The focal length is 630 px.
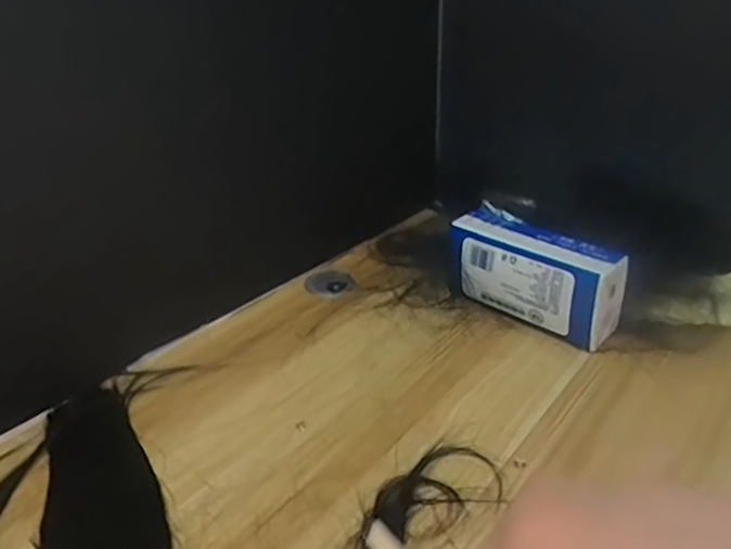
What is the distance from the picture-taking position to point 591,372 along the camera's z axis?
1.949ft

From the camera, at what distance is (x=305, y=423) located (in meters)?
0.542

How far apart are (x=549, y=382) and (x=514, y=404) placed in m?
0.047

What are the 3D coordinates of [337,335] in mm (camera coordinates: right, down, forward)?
(-29, 65, 666)

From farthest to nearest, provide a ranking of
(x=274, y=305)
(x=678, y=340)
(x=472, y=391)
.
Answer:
(x=274, y=305), (x=678, y=340), (x=472, y=391)

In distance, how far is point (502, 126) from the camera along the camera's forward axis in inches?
29.21

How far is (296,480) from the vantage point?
1.602 feet

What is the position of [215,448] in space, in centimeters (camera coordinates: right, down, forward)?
(-12.4, 14.4, 52.0)

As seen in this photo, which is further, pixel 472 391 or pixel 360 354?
pixel 360 354

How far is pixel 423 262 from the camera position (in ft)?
2.633

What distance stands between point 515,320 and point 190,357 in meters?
0.340

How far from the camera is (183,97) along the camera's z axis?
814mm

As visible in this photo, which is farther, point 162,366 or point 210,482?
point 162,366

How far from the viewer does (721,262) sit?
712 mm

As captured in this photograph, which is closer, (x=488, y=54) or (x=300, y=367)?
(x=300, y=367)

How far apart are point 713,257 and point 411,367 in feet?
1.234

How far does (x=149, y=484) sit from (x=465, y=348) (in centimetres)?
31.9

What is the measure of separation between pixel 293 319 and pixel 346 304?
0.210ft

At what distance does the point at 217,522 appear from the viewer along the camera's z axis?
0.454 meters

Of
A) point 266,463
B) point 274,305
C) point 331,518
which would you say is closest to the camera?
point 331,518

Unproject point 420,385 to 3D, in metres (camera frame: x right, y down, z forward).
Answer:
(0.051, 0.103, 0.582)

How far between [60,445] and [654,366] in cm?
55.1

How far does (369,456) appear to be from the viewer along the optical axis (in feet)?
1.656
